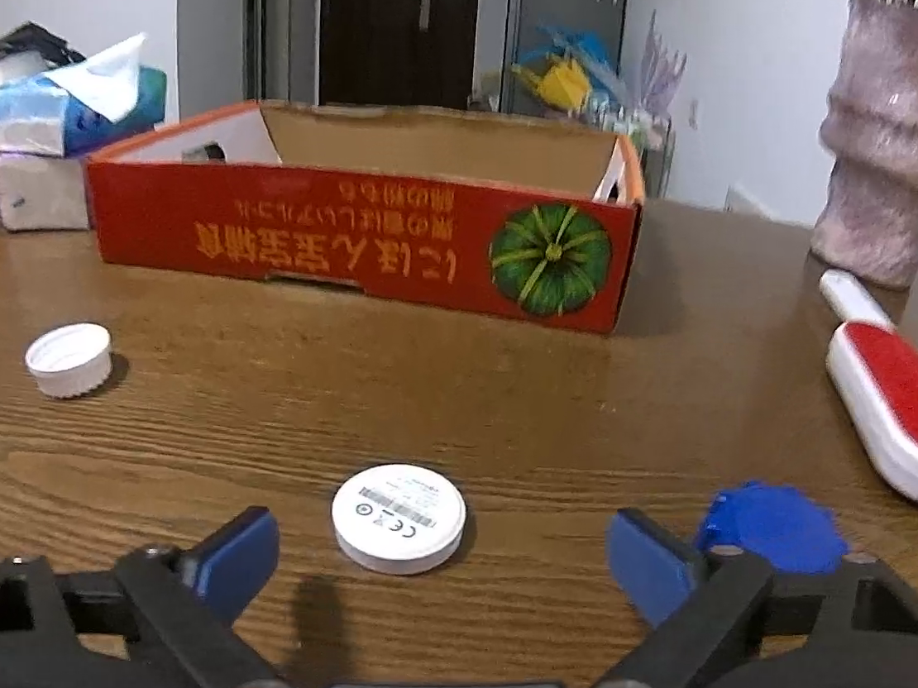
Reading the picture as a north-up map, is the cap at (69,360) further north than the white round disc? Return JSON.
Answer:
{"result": "yes"}
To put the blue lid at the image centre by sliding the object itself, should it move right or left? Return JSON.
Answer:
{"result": "left"}
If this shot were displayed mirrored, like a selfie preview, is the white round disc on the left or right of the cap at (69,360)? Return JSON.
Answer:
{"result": "left"}
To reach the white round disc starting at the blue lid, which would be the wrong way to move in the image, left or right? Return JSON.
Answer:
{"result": "right"}
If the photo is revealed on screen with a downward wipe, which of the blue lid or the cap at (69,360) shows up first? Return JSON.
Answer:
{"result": "the cap"}
